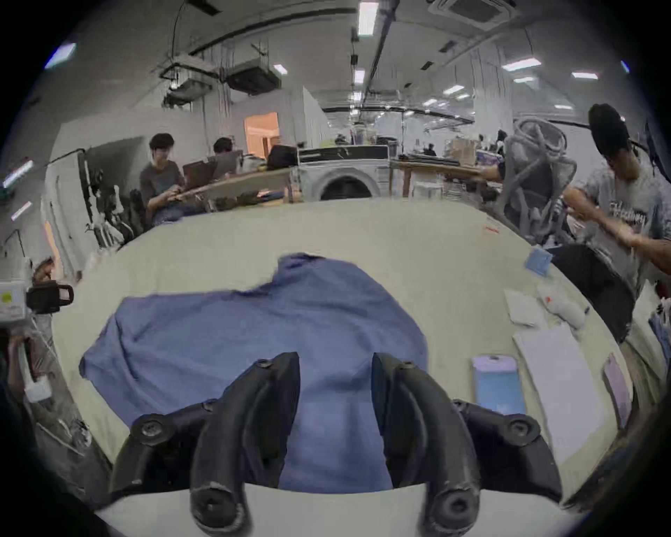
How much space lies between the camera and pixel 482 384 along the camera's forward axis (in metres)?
0.17

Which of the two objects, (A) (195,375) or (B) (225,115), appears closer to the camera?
(A) (195,375)

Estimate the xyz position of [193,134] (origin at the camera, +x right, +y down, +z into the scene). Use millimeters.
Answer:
(-4026, -3821, 3815)

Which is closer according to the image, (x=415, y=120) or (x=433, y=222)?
(x=433, y=222)

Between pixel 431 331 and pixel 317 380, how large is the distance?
0.550ft

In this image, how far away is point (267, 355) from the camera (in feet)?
0.77

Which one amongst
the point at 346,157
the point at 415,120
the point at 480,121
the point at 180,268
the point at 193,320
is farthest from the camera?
the point at 415,120

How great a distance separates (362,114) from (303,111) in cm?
263.3

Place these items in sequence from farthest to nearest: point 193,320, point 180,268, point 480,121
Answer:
point 480,121
point 180,268
point 193,320

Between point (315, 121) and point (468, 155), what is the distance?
21.251 feet

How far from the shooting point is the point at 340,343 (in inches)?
9.72

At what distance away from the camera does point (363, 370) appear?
0.21 m

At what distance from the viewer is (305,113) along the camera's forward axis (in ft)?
15.56

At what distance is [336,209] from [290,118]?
19.128 ft

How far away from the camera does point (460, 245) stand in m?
0.47

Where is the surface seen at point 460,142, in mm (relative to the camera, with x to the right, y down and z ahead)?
(862, -873, 1011)

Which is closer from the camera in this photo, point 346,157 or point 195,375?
point 195,375

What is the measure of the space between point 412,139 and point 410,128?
420 millimetres

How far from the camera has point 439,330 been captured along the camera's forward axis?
0.825 ft

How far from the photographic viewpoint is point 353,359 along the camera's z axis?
0.23 m

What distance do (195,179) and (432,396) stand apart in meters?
1.65

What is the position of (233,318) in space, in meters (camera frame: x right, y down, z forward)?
(-0.166, 0.082, 0.292)

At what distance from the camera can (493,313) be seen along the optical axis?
0.850 feet
